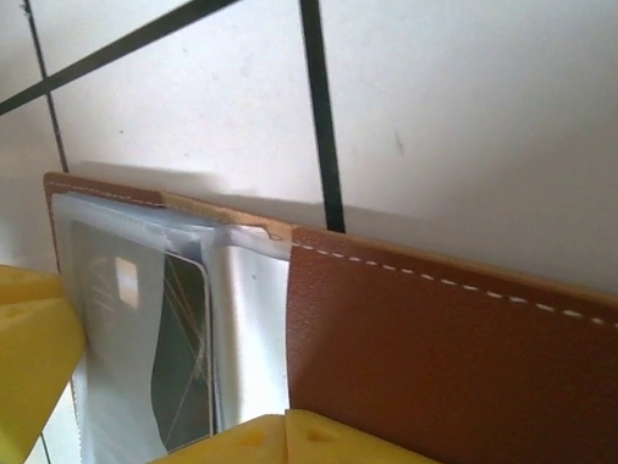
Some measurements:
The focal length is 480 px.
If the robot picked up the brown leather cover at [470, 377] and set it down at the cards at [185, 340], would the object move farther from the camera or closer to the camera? farther
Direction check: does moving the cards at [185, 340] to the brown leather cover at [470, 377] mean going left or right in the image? right
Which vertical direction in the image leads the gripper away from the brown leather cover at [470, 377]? down
